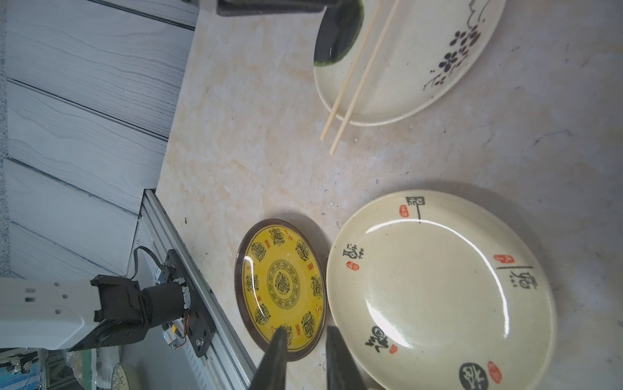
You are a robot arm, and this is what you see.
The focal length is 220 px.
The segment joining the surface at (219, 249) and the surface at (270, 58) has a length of 28 cm.
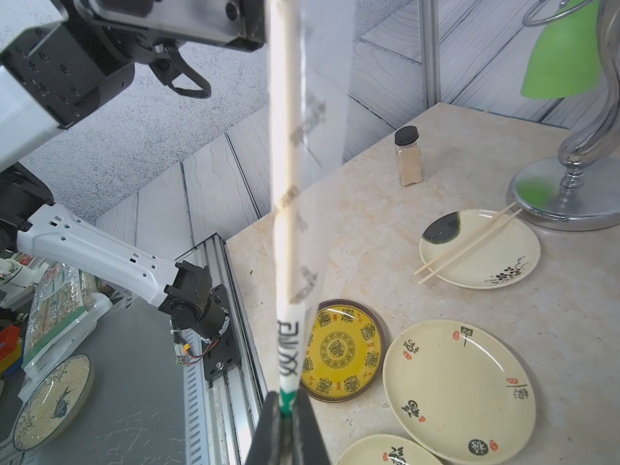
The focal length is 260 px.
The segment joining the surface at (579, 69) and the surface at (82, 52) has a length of 56 cm.
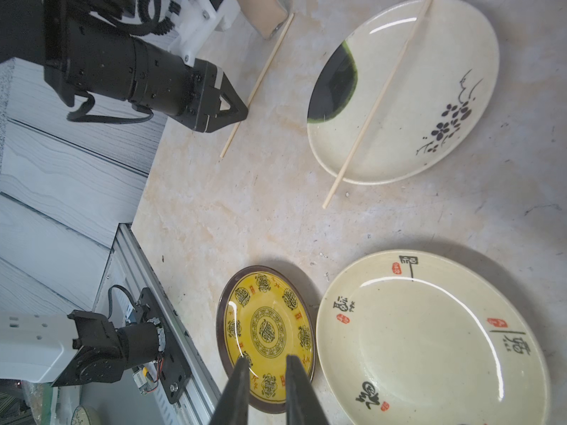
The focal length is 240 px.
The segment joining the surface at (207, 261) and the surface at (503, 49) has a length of 38 cm.
